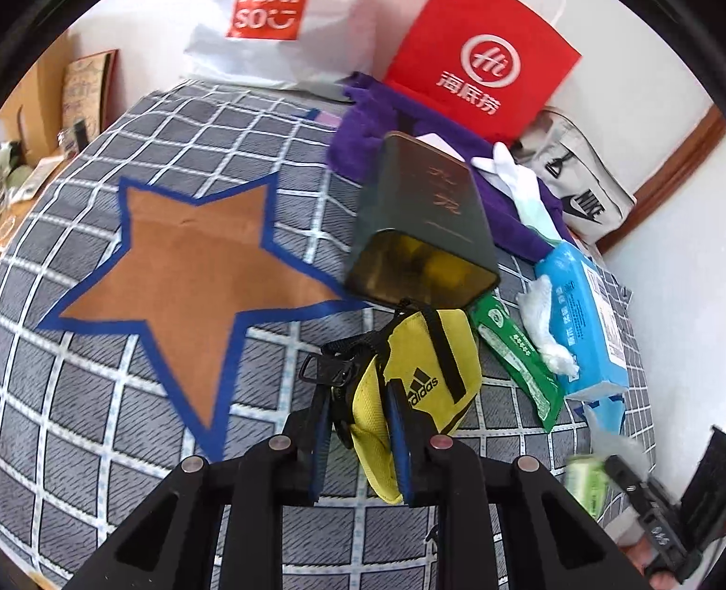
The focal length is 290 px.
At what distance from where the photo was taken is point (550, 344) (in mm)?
206

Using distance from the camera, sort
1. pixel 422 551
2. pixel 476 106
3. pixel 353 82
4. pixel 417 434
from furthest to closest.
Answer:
pixel 476 106
pixel 353 82
pixel 422 551
pixel 417 434

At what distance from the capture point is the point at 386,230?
0.132 metres

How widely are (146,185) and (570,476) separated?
0.412 meters

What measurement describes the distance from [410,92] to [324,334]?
37.0cm

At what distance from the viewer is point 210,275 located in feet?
0.472

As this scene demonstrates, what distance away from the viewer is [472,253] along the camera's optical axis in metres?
0.144

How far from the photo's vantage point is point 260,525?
0.042 m

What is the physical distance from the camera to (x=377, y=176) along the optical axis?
169mm

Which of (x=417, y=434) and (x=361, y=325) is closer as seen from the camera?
(x=417, y=434)

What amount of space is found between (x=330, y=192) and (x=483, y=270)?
129 millimetres

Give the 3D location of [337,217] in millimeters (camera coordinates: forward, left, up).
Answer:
(201, 18, 56)

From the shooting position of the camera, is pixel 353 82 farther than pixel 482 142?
No

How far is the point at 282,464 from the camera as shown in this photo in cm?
6.6

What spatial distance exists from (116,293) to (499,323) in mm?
263

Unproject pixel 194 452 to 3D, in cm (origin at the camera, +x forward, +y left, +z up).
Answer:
(9.9, 7.6, -6.9)

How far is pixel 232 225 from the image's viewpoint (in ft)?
0.542

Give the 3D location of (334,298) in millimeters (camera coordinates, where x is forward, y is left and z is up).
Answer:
(169, 17, -2)

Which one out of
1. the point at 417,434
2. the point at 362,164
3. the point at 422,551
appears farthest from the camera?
the point at 362,164

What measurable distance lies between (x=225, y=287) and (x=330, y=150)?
5.73 inches

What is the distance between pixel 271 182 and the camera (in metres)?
0.198

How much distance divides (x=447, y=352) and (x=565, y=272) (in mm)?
193

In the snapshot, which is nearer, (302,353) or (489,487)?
(489,487)
